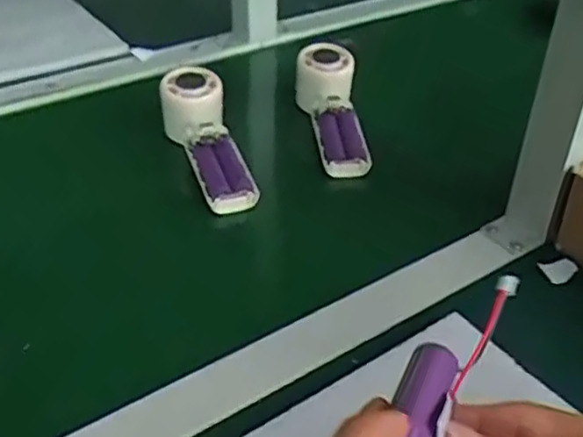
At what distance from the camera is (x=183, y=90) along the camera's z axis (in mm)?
639

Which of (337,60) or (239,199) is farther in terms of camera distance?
(337,60)

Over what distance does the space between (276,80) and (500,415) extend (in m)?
0.662

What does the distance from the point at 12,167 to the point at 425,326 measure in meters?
0.457

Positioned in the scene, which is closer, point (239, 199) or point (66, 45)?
point (239, 199)

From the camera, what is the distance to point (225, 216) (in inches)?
23.36

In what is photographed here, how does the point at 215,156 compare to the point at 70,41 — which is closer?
the point at 215,156

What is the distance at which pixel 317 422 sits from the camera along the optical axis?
403mm

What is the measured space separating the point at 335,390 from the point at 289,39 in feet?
1.743

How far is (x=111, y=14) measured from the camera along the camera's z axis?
995 millimetres

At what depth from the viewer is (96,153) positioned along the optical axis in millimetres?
725

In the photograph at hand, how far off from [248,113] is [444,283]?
450 mm

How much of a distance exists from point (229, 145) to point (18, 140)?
23.5 centimetres

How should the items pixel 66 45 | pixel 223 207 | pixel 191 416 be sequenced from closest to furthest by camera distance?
1. pixel 191 416
2. pixel 223 207
3. pixel 66 45

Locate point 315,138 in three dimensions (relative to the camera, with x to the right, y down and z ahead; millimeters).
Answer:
(22, -74, 645)

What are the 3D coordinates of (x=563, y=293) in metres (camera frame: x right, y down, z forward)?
(0.198, 0.055, 0.505)

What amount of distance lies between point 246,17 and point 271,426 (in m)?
0.552

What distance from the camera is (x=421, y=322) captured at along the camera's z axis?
1.529 feet

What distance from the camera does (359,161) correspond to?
625 millimetres

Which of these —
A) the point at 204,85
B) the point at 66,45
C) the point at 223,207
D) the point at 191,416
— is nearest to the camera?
the point at 191,416

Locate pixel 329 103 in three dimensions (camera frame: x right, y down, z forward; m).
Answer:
(0.036, -0.110, 0.668)

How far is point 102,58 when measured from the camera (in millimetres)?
808

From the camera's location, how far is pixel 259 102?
35.05 inches
